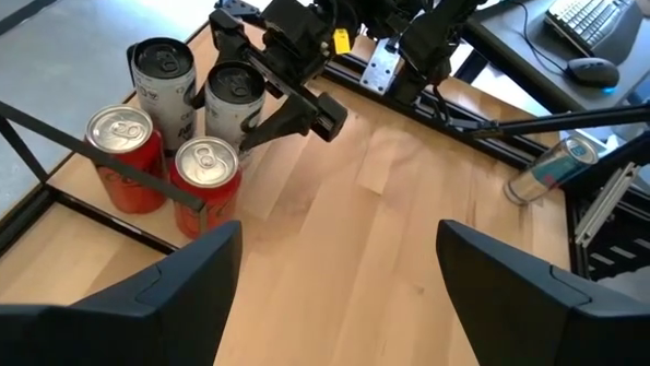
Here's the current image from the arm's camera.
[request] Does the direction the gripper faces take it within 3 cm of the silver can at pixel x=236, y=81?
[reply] no
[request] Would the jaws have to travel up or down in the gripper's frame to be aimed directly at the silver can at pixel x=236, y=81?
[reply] up
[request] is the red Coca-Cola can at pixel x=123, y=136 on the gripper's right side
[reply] no
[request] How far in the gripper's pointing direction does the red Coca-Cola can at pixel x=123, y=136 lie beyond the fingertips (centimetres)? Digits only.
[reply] 20.4
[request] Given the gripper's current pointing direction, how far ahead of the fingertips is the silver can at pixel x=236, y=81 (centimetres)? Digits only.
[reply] 24.4
